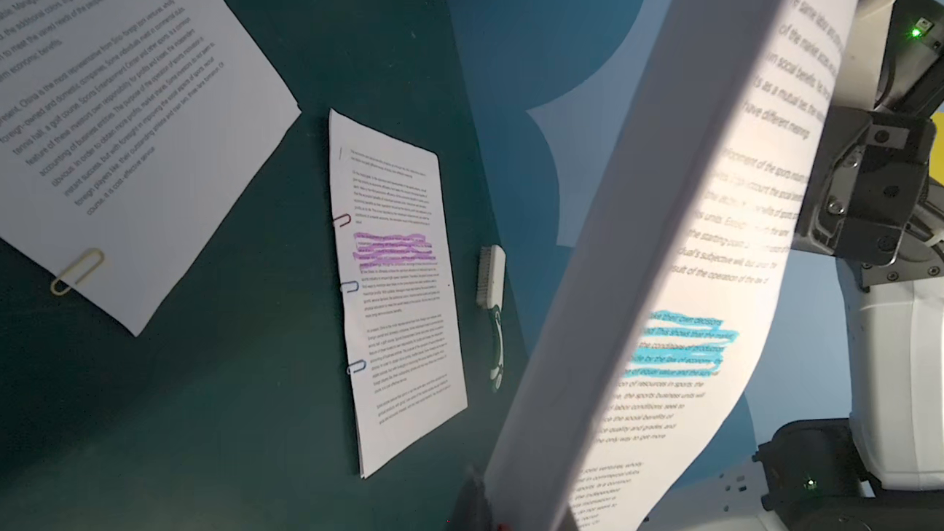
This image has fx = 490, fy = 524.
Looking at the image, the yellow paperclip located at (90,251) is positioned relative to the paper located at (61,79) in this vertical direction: down.
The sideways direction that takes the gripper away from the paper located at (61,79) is right.
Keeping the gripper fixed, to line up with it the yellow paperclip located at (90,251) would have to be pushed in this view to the right.
